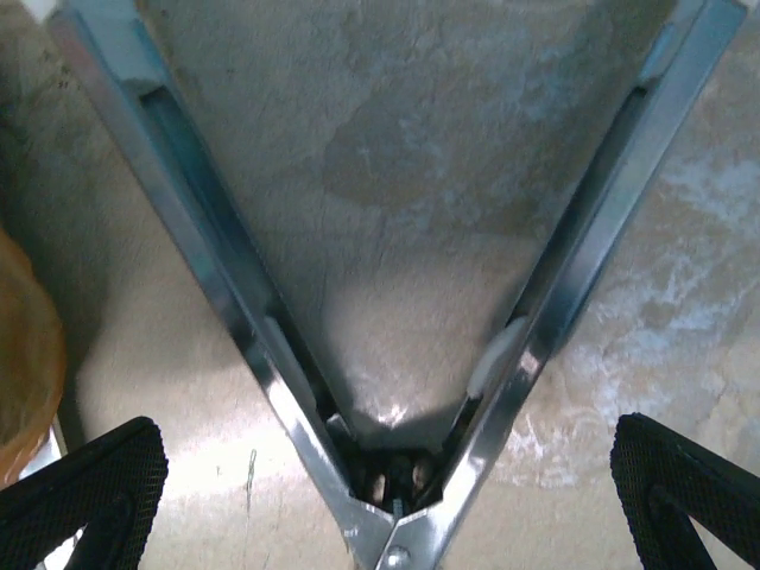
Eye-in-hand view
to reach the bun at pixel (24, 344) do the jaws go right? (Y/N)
N
